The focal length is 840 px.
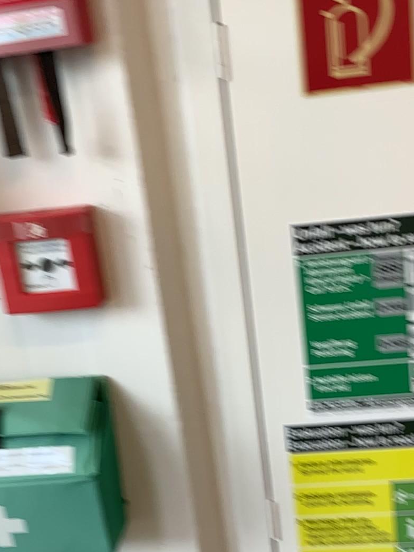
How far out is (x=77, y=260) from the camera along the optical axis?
1.13 metres

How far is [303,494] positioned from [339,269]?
0.36m

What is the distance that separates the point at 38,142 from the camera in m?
1.12

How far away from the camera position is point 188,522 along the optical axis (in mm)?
1250

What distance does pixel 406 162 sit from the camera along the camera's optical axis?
3.64ft

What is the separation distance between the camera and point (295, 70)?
109cm

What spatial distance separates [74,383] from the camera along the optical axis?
1.18 metres

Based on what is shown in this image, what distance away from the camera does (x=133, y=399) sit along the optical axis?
1203 millimetres

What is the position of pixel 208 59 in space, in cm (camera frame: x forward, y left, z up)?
(110, 0, 28)

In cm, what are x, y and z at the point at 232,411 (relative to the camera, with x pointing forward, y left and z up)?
(124, -4, -20)

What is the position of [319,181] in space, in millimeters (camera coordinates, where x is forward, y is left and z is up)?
(1131, -150, 126)

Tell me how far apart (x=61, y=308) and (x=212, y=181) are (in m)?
0.27

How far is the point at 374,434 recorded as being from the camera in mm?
1220

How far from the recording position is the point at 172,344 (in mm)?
1186
